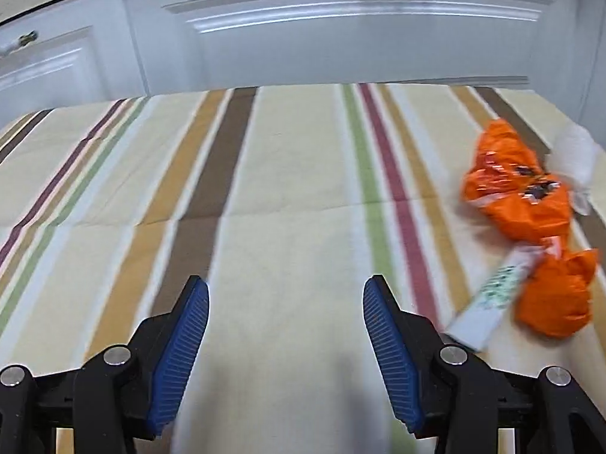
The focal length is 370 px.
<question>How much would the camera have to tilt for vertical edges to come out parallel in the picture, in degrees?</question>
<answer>44 deg.</answer>
